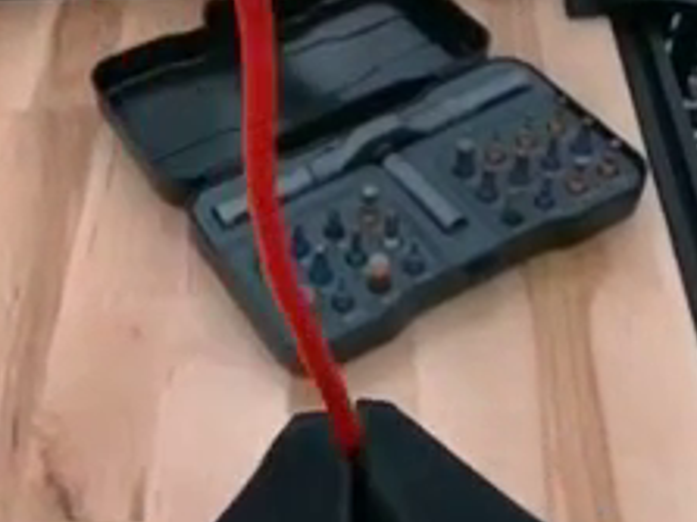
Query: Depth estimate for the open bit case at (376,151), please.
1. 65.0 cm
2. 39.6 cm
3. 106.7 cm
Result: 2. 39.6 cm
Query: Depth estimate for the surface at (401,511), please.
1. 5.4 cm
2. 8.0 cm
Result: 2. 8.0 cm
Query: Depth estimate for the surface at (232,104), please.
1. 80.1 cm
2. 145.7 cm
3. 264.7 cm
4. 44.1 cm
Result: 4. 44.1 cm
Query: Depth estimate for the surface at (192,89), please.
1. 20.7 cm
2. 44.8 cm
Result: 2. 44.8 cm
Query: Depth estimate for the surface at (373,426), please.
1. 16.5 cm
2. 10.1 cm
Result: 2. 10.1 cm
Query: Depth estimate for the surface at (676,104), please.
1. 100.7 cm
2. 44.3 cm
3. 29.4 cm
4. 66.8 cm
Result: 2. 44.3 cm
